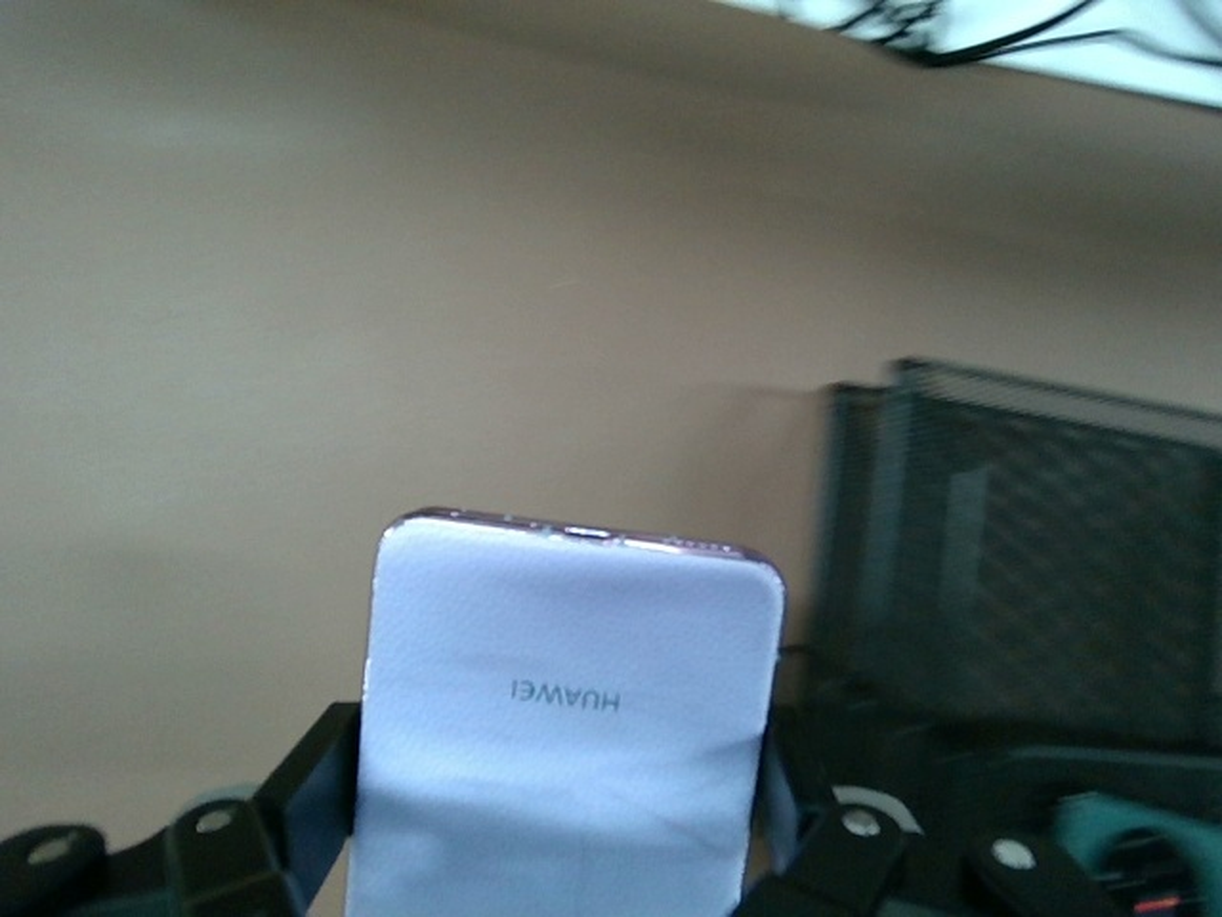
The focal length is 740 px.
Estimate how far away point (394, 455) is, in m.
0.342
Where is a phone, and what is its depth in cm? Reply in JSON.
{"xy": [569, 677], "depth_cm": 12.8}
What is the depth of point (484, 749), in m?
0.129
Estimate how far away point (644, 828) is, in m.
0.130
